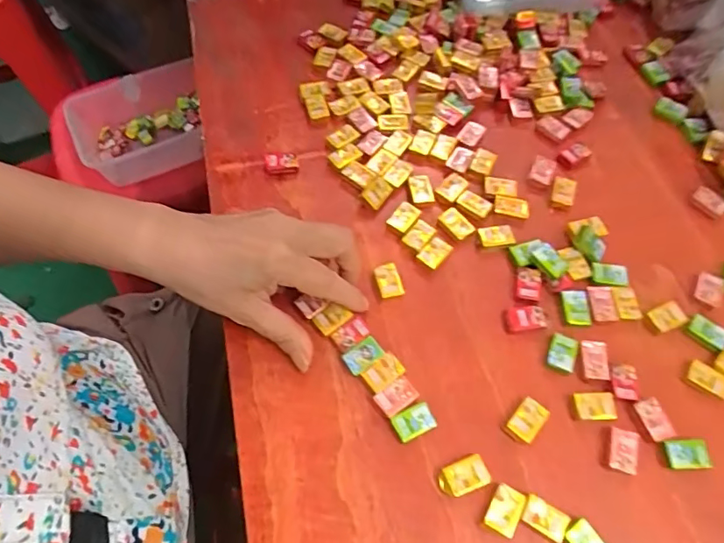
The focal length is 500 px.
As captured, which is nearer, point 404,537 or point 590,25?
point 404,537

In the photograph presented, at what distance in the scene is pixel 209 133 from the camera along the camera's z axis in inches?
15.91

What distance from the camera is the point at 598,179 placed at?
16.57 inches

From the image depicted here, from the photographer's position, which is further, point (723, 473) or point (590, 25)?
point (590, 25)

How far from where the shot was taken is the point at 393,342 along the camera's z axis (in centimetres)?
34.6

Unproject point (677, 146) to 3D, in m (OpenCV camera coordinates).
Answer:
(0.270, -0.107, 0.437)

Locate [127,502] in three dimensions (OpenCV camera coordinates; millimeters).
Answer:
(-153, 150, 320)

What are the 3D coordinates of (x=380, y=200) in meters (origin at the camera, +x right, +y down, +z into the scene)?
(0.014, -0.055, 0.387)

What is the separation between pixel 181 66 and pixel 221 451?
640 millimetres

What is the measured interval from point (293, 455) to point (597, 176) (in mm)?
327

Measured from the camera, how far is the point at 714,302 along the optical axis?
36.5 centimetres

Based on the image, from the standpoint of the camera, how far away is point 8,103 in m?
1.044

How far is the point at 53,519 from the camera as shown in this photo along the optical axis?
22.1 cm

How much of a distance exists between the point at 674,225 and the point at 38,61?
0.967m

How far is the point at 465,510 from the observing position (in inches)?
11.68

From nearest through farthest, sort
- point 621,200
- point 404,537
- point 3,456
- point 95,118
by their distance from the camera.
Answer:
point 3,456 < point 404,537 < point 621,200 < point 95,118

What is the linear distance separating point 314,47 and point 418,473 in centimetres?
37.0

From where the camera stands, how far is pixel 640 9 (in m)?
0.512

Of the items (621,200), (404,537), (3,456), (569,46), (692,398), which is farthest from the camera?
(569,46)

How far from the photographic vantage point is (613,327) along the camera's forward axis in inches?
13.85

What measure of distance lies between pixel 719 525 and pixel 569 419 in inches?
3.86

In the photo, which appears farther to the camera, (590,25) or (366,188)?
(590,25)

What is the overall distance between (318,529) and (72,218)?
23.4cm
